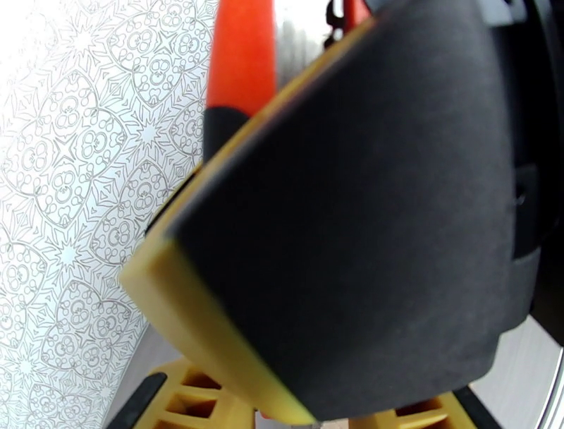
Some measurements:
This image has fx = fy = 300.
Of the spot at pixel <136, 346> and the spot at pixel <120, 145>, nearest the camera position is the spot at pixel <120, 145>.
Of the spot at pixel <118, 267> and the spot at pixel <84, 59>, nearest the camera position is the spot at pixel <84, 59>.
Of the spot at pixel <107, 61> and the spot at pixel <103, 351>, nearest the camera position is the spot at pixel <107, 61>.
